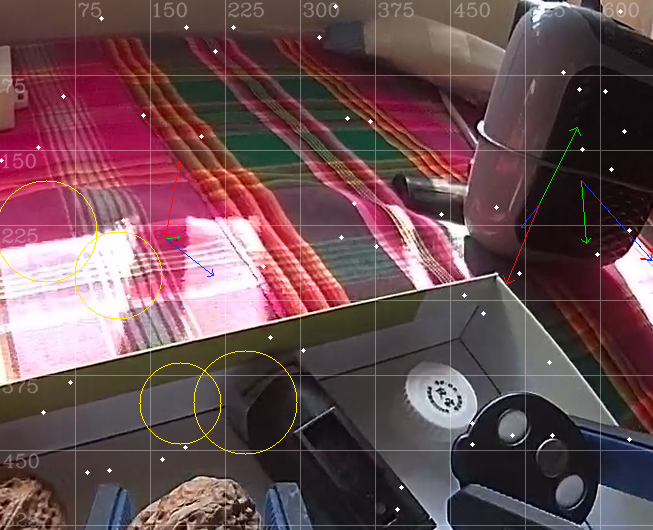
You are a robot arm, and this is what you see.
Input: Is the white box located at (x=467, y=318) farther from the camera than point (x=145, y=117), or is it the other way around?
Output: Point (x=145, y=117)
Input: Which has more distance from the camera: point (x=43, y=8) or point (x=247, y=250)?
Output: Point (x=43, y=8)
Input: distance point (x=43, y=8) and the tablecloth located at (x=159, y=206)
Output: 23.7 centimeters
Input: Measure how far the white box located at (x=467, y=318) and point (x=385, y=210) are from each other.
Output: 8.4 centimeters
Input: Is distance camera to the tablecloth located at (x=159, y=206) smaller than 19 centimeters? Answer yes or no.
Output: No
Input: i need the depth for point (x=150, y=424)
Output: 15.6 centimeters
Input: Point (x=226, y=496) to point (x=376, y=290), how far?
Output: 14.8 centimeters
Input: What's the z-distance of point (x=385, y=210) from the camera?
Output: 28.3 centimeters
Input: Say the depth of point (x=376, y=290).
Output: 23.9 centimeters
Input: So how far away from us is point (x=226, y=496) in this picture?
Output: 9.9 centimeters
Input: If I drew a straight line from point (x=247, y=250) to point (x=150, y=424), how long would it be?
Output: 9.8 centimeters
